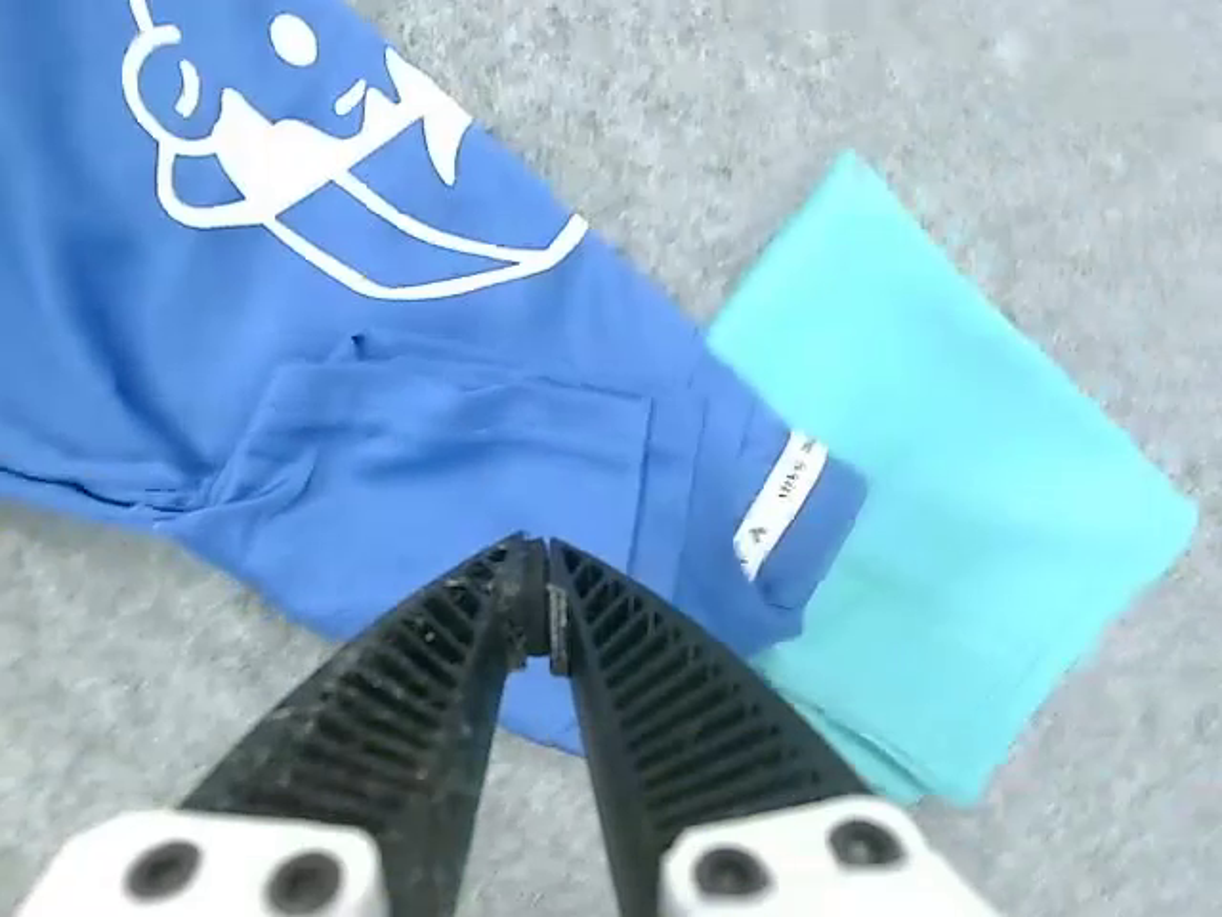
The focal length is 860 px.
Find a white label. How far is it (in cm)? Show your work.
Pixel: (781, 503)
Edge pixels: (742, 568), (813, 439)
Apparent size = sqrt((813 - 742)**2 + (568 - 439)**2) = 147 px
True size ~ 4.0 cm
Depth = focal length * true size / apparent size = 860 * 4.0 / 147 = 23.4 cm
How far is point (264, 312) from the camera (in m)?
0.222
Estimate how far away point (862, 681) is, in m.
0.270
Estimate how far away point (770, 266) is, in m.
0.261
